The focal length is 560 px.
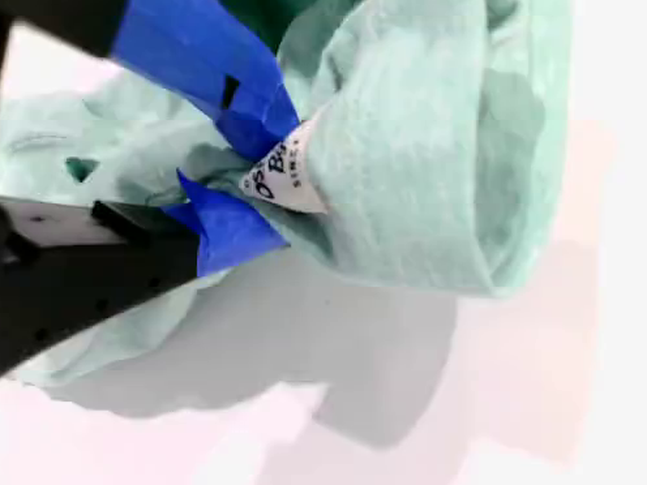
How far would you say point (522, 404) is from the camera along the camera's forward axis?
138 mm

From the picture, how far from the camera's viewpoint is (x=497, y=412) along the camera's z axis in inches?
5.53

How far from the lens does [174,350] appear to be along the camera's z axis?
0.656ft

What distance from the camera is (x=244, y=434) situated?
0.176 m

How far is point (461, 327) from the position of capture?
151 mm

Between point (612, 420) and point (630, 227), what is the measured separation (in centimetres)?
5.1

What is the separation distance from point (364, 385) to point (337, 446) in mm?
20

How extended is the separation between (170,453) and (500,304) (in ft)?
0.390

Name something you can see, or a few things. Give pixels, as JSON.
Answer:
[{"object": "tshirt", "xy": [442, 128]}, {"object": "small white neck label", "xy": [283, 175]}]

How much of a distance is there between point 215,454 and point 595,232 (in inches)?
5.20

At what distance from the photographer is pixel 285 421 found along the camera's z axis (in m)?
0.170

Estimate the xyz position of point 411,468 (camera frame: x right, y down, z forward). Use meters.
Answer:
(0.023, 0.064, 0.147)

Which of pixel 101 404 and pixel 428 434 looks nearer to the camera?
pixel 428 434

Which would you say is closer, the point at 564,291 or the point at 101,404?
the point at 564,291

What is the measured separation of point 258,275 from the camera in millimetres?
192

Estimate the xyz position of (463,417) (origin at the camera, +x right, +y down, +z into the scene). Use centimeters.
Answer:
(3.6, 4.9, 14.4)

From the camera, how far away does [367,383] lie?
160 mm
